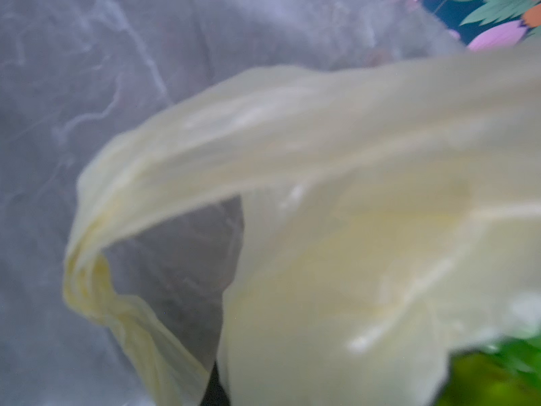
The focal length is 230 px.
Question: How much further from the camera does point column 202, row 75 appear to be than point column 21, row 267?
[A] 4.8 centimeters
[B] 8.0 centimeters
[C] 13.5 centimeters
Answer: [A] 4.8 centimeters

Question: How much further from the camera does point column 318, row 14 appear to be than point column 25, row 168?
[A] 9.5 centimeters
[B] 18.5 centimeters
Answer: [A] 9.5 centimeters

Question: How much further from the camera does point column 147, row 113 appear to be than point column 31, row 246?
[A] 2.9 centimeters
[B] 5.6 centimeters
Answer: [A] 2.9 centimeters

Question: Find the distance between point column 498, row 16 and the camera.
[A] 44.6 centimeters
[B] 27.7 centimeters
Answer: [B] 27.7 centimeters

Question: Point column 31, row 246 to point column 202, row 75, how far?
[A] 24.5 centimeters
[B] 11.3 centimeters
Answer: [B] 11.3 centimeters

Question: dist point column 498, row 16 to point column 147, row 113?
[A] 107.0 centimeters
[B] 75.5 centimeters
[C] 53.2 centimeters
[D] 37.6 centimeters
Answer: [D] 37.6 centimeters

